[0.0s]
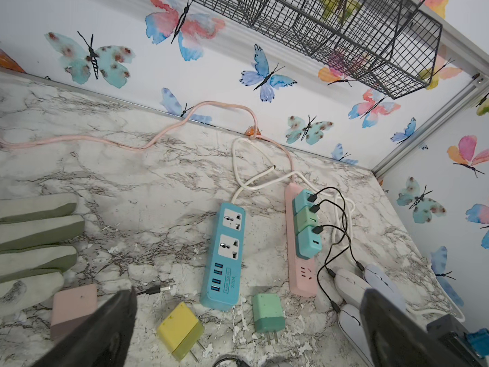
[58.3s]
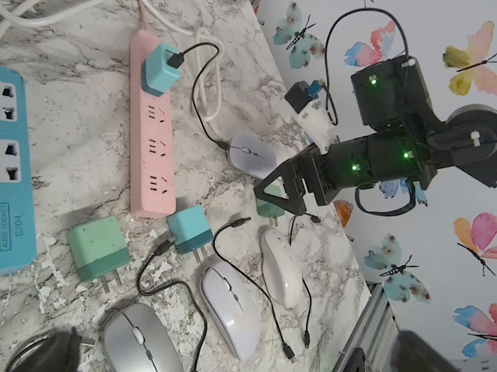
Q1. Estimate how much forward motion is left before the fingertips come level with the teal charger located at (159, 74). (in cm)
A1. about 30.2 cm

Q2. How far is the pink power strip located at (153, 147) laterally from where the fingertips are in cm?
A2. left by 8.6 cm

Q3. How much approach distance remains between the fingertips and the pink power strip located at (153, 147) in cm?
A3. about 27.1 cm

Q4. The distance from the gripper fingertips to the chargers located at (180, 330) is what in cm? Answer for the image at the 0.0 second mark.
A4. about 24.6 cm

